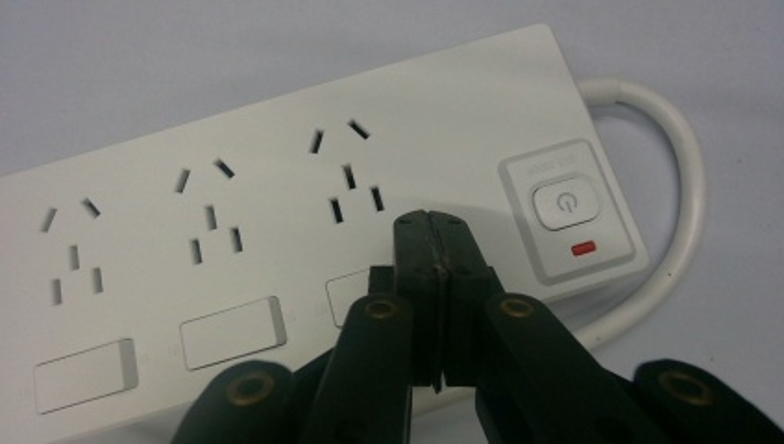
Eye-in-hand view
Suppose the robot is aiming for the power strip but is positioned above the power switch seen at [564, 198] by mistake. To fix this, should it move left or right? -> left
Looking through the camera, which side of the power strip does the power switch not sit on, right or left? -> left
